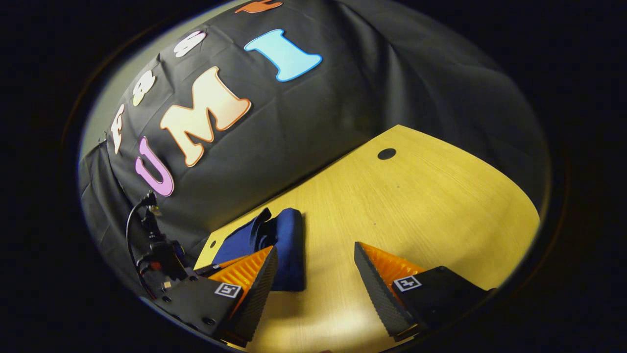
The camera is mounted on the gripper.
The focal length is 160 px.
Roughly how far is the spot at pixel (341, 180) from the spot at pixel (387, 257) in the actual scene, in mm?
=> ~344 mm
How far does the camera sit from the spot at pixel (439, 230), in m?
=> ~0.176 m
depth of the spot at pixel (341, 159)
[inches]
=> ~20.4 in
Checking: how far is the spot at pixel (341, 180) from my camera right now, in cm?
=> ~44.1 cm
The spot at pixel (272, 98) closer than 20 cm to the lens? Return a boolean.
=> false
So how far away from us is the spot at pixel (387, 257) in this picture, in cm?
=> ~10.5 cm
